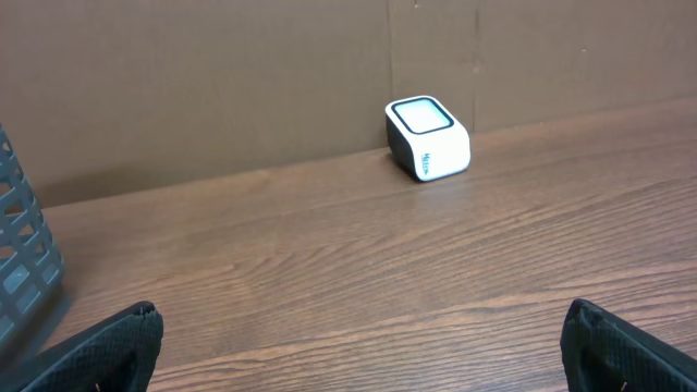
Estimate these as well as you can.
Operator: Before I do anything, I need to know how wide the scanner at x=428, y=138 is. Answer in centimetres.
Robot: 11.4 centimeters
